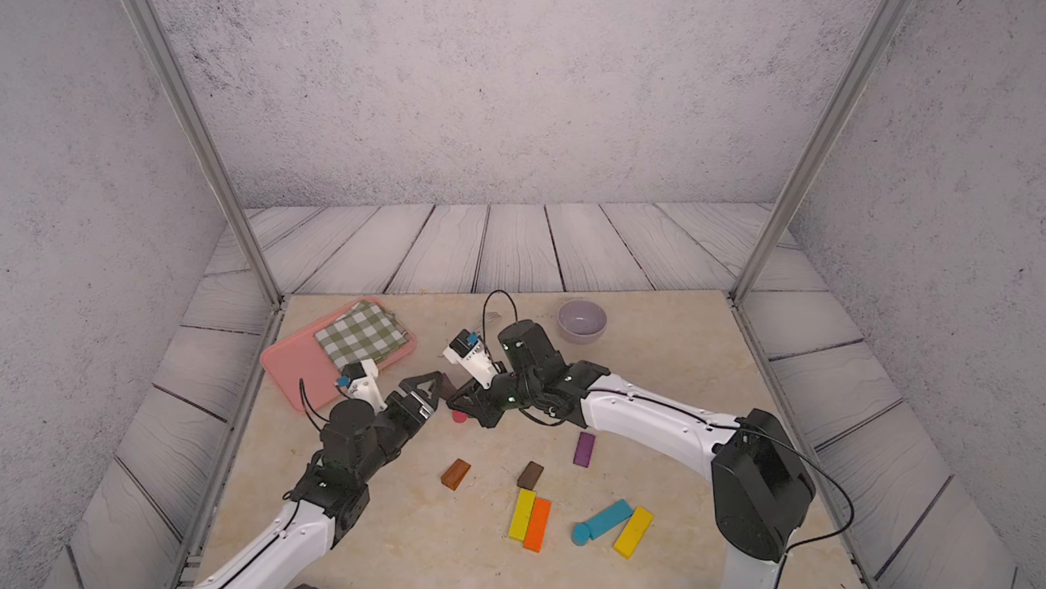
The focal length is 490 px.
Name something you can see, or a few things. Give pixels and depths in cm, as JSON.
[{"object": "purple block", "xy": [586, 443], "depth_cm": 95.9}, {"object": "lilac bowl", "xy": [582, 322], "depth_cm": 113.7}, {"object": "pink plastic tray", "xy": [300, 364], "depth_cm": 113.5}, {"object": "orange long block", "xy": [536, 532], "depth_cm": 85.6}, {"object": "yellow long block", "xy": [632, 532], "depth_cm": 85.0}, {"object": "orange brown block", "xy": [453, 478], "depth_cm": 91.1}]
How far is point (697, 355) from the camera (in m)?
1.120
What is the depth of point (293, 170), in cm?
101.7
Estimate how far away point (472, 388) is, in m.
0.761
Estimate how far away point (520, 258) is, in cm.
119.3
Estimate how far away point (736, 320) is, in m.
1.192
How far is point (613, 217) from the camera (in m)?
1.110
